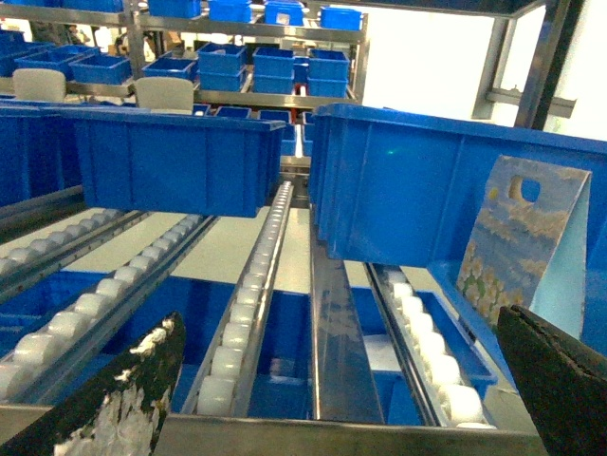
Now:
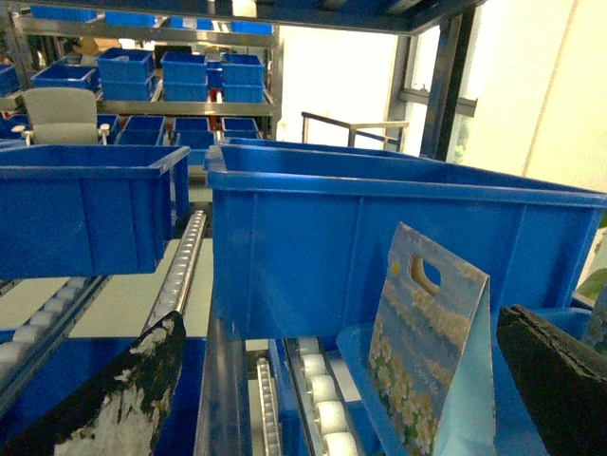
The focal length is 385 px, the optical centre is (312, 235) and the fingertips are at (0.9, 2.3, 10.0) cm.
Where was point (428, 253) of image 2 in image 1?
[529, 171]
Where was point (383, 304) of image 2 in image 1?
[477, 229]
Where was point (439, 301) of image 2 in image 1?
[537, 207]
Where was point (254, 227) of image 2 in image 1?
[365, 156]
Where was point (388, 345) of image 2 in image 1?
[479, 263]
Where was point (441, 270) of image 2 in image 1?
[541, 180]
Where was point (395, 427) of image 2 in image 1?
[487, 326]
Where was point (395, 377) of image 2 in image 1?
[485, 288]
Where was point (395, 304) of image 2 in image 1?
[489, 226]
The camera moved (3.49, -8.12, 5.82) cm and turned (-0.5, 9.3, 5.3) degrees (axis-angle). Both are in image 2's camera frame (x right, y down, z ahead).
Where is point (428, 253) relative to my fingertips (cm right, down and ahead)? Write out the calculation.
Same point in image 1: (529, 171)
Lens distortion: small
Corrected for the turn = (529, 171) rotated by (0.5, -9.3, -5.3) degrees = (447, 157)
Parallax in y = 157 − 253 = -96 px
Pixels from centre = 157 − 235 = -78 px
Depth = (focal length × move down − pixels from centre × move ahead) / parallax = (385 × (-8.12) − (-78) × 5.82) / (-96) = (-3126.2 − (-453.96)) / (-96) = -2672.24 / (-96) = 27.8 cm
Right of the camera = (x − centre x) × depth / focal length = (428 − 312) × 27.8 / 385 = 8.4 cm
Down from the camera = (y − centre y) × depth / focal length = (253 − 235) × 27.8 / 385 = 1.3 cm
From the fingertips = (right, down, depth) − fingertips = (8.4, 1.3, 27.8) − (0.9, 2.3, 10.0) = (7.5, -1.0, 17.8) cm
Would closing now pinch that exact spot? no
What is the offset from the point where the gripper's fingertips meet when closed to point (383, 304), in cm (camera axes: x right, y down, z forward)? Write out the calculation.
Same point in image 1: (477, 229)
Lens distortion: small
Corrected for the turn = (477, 229) rotated by (0.5, -9.3, -5.3) degrees = (406, 214)
Parallax in y = 214 − 304 = -90 px
Pixels from centre = 214 − 235 = -21 px
Depth = (focal length × move down − pixels from centre × move ahead) / parallax = (385 × (-8.12) − (-21) × 5.82) / (-90) = (-3126.2 − (-122.22)) / (-90) = -3003.98 / (-90) = 33.4 cm
Right of the camera = (x − centre x) × depth / focal length = (383 − 312) × 33.4 / 385 = 6.2 cm
Down from the camera = (y − centre y) × depth / focal length = (304 − 235) × 33.4 / 385 = 6.0 cm
From the fingertips = (right, down, depth) − fingertips = (6.2, 6.0, 33.4) − (0.9, 2.3, 10.0) = (5.3, 3.7, 23.4) cm
Would closing now pinch that exact spot? no
